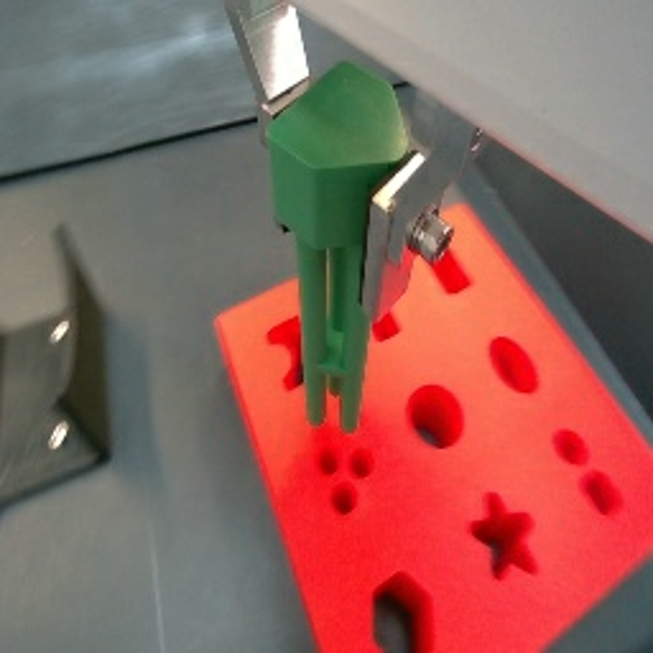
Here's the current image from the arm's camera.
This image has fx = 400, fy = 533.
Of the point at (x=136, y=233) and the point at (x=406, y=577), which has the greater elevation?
the point at (x=406, y=577)
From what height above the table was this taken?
28.7 centimeters
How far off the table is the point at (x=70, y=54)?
6.2 centimeters
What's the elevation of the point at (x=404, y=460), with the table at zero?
4.9 centimeters
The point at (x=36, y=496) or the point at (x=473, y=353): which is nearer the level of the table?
the point at (x=36, y=496)
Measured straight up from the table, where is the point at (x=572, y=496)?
4.8 centimeters
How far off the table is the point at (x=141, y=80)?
4.0 centimeters
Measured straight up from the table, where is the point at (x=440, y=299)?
4.9 centimeters
